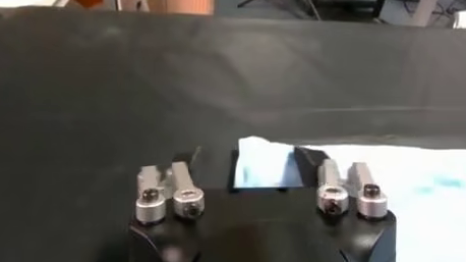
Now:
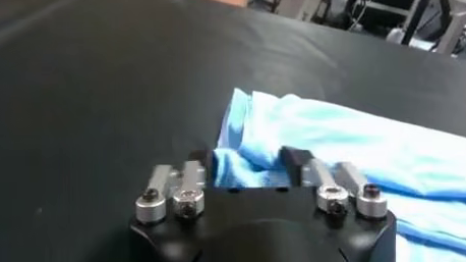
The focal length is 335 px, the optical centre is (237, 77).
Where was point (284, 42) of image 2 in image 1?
[282, 80]
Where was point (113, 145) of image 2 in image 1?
out of view
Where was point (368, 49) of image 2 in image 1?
[398, 55]
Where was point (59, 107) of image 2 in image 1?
out of view
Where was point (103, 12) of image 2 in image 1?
out of view
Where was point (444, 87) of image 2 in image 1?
out of view
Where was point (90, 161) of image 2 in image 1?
out of view
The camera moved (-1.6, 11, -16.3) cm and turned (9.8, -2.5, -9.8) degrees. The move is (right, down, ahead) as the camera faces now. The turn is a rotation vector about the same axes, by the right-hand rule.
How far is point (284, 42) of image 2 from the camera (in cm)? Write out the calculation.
Same point in image 1: (282, 80)
Lens distortion: small
Without the rotation = (282, 80) rotated by (-9.8, 2.5, 9.8) degrees = (292, 147)
Parallax in y = 147 - 42 = 105 px
Pixels from centre = 147 - 77 = 70 px
Depth = (focal length · move down - pixels from centre · move ahead) / parallax = (335 · 11 - 70 · (-16.3)) / 105 = (3685 - (-1141)) / 105 = 4826 / 105 = 46.0 cm
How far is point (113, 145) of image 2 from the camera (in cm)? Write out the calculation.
Same point in image 1: out of view, so can't triangulate
Depth ≈ 22.4 cm
